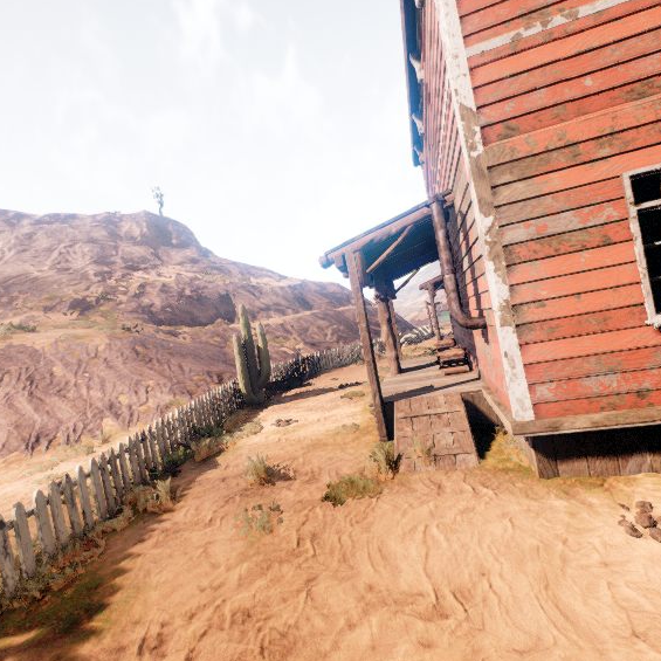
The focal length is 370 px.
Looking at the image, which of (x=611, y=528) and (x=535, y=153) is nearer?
(x=611, y=528)

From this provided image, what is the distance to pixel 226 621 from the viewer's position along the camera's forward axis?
3096mm

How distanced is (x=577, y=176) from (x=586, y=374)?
2.03 metres

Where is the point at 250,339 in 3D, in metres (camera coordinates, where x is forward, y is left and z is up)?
(12.27, 2.64, -0.31)

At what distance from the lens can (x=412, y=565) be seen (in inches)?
129

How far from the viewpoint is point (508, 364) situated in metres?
4.07

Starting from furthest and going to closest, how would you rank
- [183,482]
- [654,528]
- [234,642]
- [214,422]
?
1. [214,422]
2. [183,482]
3. [654,528]
4. [234,642]

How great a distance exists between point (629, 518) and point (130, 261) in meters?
39.5

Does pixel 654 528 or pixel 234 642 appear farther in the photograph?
pixel 654 528

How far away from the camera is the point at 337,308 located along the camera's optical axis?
33893 millimetres

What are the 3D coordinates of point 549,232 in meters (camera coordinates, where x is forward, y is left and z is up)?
(3.93, -2.26, 1.02)

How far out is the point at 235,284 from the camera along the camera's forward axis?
3117cm

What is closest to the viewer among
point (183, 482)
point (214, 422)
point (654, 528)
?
point (654, 528)

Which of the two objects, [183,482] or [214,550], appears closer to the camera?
[214,550]

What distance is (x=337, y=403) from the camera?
10.6m

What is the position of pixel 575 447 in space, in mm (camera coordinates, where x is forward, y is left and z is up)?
(4075, -2616, -1256)

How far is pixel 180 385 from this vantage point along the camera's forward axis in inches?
533

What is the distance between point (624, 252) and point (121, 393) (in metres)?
13.3

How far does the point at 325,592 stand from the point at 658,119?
534 centimetres

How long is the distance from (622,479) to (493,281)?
2419 mm

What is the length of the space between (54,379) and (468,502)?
13610 mm

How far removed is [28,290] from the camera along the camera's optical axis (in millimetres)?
25221

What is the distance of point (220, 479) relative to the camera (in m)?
6.04
